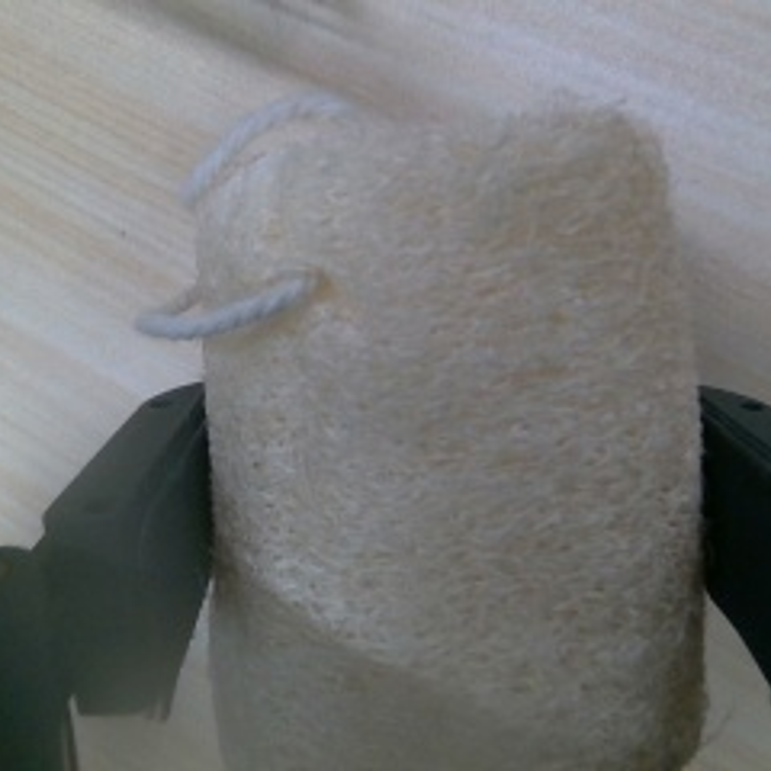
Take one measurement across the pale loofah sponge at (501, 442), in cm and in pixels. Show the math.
Real size ≈ 5.3 cm
Edge pixels: (212, 452), (694, 436)
Apparent size = √((694 - 212)² + (452 - 436)²) = 482 px
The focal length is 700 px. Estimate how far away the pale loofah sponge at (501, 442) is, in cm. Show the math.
Depth = focal length · real size / apparent size = 700 · 5.3 / 482 = 7.7 cm
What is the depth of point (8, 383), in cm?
16.1
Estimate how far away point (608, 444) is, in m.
0.072
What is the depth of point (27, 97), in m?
0.143
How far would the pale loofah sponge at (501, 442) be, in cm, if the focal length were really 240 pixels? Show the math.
Depth = focal length · real size / apparent size = 240 · 5.3 / 482 = 2.6 cm
